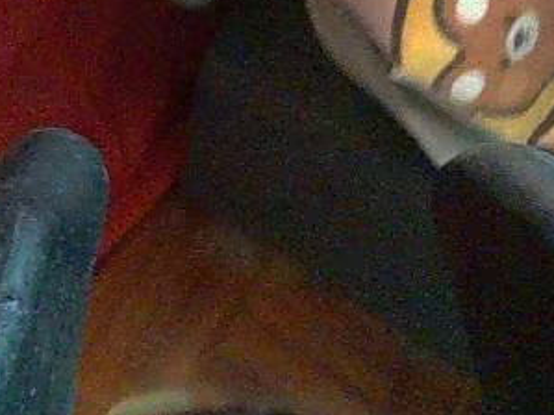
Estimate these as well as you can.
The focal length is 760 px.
- depth of pixel column 451, row 82 (millimetres): 205
- pixel column 69, row 338 vs pixel column 414, row 8 nearer camera: pixel column 69, row 338
- pixel column 6, row 25 range from camera (millimetres): 306
- camera range to pixel column 441, row 76 (millimetres): 204
